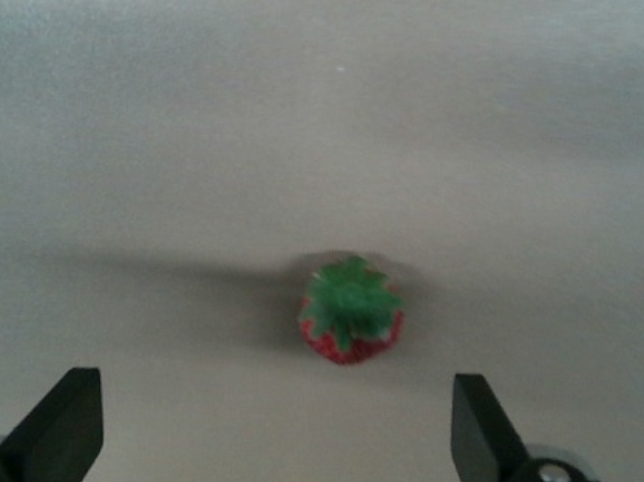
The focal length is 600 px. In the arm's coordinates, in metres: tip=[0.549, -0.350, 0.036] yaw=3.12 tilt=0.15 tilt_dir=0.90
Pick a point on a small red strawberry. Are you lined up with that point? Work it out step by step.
Small red strawberry: pixel (349, 319)
Where the gripper would land: (294, 340)
Gap right in the image ≈ 0.019 m
Gap up in the image ≈ 0.013 m
Image right, in the arm's axes = (cos(yaw), sin(yaw)) = (cos(3.12), sin(3.12)) = (-1.000, 0.022)
Image up, in the arm's axes = (-sin(yaw), cos(yaw)) = (-0.022, -1.000)
Move = gap right × image right + gap up × image up = 0.019 × (-1.000, 0.022) + 0.013 × (-0.022, -1.000) = (-0.019, -0.013) m
Goal = tip + move = (0.549, -0.350) + (-0.019, -0.013) = (0.530, -0.363) m
Length of the move = √((-0.019)² + (-0.013)²) = 0.023 m
Lined up (within 0.02 m)? 0.023 ≥ 0.02, so no
